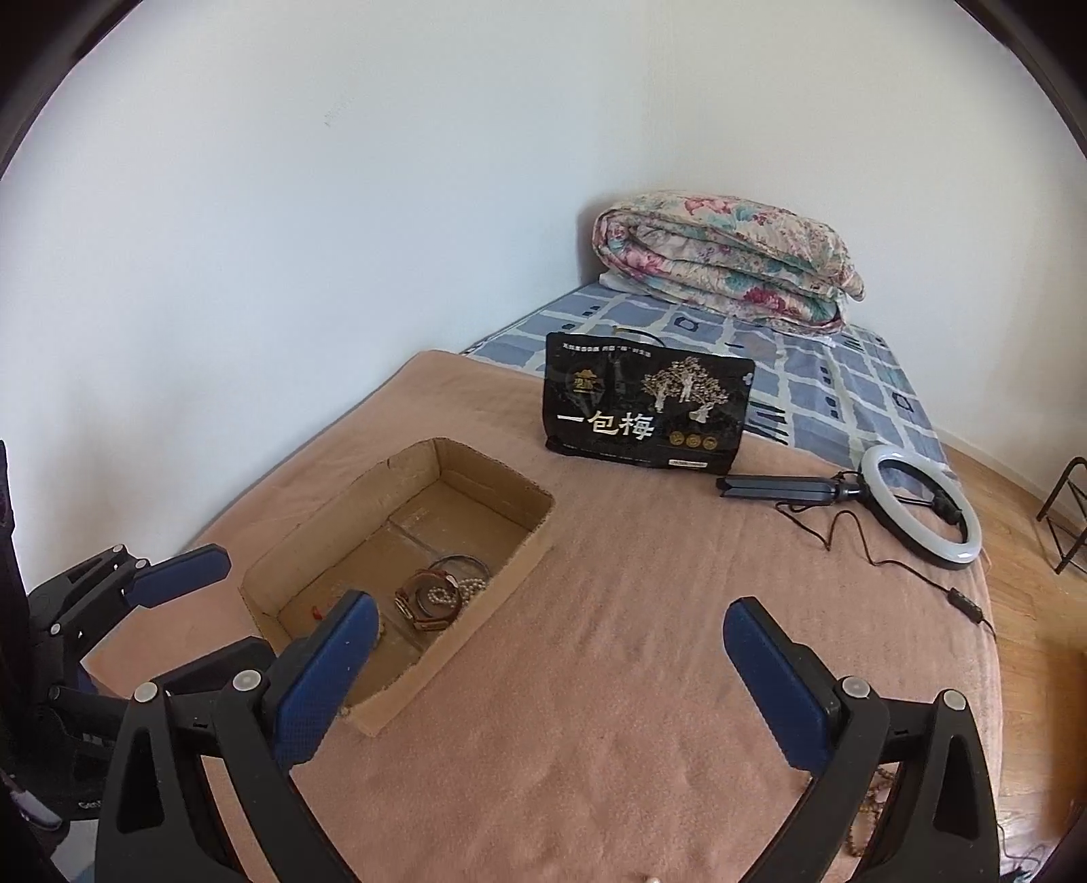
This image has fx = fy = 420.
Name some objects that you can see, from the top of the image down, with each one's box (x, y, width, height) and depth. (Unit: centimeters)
1. folded floral quilt: [593, 192, 270, 144]; 85.2 cm
2. black snack bag: [543, 332, 212, 143]; 46.8 cm
3. brown cardboard box: [240, 438, 314, 298]; 44.2 cm

